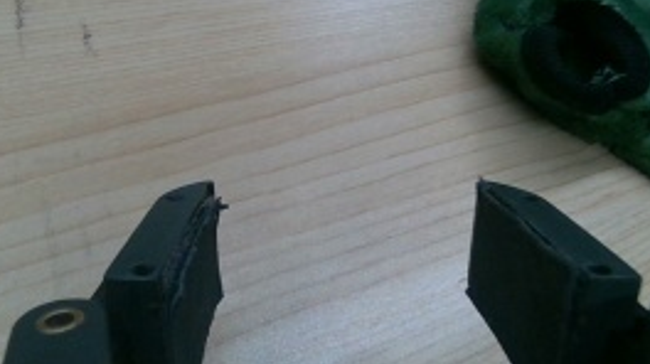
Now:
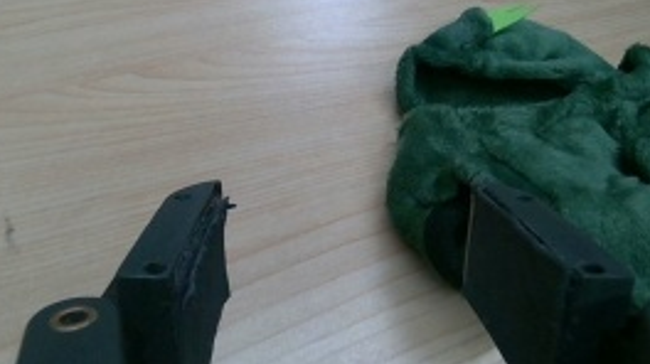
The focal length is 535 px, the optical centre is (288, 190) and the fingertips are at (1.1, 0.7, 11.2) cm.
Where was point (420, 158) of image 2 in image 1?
out of view
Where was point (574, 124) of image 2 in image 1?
out of view
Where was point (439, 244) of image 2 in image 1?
[536, 60]
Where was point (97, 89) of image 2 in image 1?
out of view
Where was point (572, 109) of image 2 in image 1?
out of view
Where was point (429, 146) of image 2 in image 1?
out of view
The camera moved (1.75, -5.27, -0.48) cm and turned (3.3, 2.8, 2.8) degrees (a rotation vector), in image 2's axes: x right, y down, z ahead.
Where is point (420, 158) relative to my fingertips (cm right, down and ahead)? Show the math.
In image 1: out of view, so can't triangulate
Estimated depth ≈ 20.3 cm
Right of the camera = (x − centre x) × depth / focal length = (420 − 288) × 20.3 / 535 = 5.0 cm
Down from the camera = (y − centre y) × depth / focal length = (158 − 190) × 20.3 / 535 = -1.2 cm
Offset = (right, down, depth) − fingertips = (5.0, -1.2, 20.3) − (1.1, 0.7, 11.2) = (3.9, -1.9, 9.1) cm
Between the fingers? no
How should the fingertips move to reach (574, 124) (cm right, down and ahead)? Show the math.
In image 1: out of view, so can't triangulate
Estimated depth ≈ 22.1 cm
Right of the camera = (x − centre x) × depth / focal length = (574 − 288) × 22.1 / 535 = 11.8 cm
Down from the camera = (y − centre y) × depth / focal length = (124 − 190) × 22.1 / 535 = -2.7 cm
Offset = (right, down, depth) − fingertips = (11.8, -2.7, 22.1) − (1.1, 0.7, 11.2) = (10.7, -3.4, 10.9) cm
Between the fingers? no
